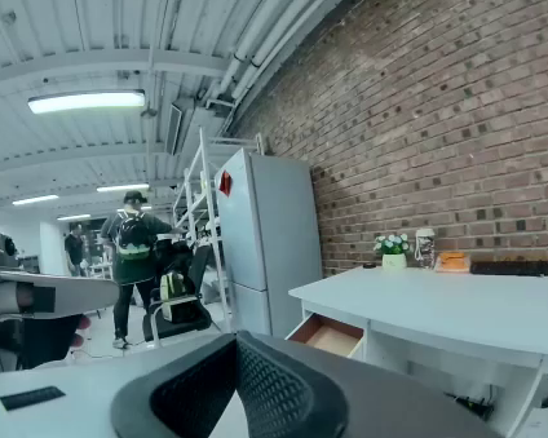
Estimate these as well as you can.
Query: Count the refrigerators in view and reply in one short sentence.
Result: There is one refrigerator.
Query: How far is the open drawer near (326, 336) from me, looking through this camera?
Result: 0.77 m
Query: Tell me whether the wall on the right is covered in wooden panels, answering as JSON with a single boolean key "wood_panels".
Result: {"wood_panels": false}
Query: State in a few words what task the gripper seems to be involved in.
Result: Possibly opening or closing a drawer
